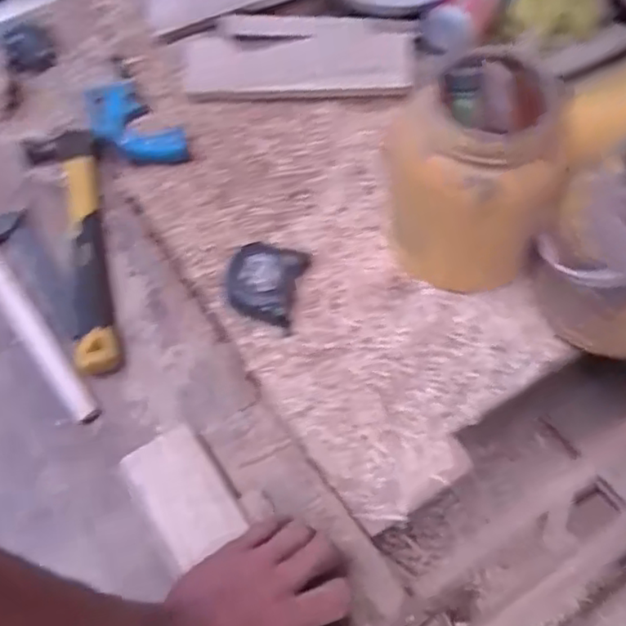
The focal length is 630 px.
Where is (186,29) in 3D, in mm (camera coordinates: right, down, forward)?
(-167, -375, 833)

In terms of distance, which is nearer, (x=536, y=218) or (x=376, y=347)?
(x=536, y=218)

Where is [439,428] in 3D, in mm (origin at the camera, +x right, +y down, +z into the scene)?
(125, 115, 627)

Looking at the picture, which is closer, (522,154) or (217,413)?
(522,154)

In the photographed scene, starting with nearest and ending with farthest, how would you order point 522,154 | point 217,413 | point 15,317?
point 522,154 → point 217,413 → point 15,317

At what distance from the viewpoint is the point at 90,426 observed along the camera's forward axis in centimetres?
60.1

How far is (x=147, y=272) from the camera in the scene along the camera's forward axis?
0.683 metres

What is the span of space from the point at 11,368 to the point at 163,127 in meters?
0.350

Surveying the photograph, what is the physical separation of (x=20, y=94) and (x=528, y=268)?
25.18 inches

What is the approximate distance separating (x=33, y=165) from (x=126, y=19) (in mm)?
246

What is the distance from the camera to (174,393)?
61.2 centimetres

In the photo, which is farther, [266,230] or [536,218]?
[266,230]

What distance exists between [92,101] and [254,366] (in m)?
0.413

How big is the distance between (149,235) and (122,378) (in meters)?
0.188

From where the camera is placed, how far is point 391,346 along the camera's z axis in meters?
0.662

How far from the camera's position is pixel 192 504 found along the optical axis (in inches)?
21.46

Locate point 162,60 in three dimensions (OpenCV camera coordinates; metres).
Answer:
(-0.196, -0.328, 0.821)

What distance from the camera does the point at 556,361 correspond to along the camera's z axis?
66.8 cm

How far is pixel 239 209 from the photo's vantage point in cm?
74.7

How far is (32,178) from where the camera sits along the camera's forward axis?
759 mm

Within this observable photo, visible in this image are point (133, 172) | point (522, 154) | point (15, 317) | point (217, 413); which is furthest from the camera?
point (133, 172)

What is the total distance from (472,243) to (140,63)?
50.4 centimetres

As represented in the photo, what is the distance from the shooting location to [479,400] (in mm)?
641
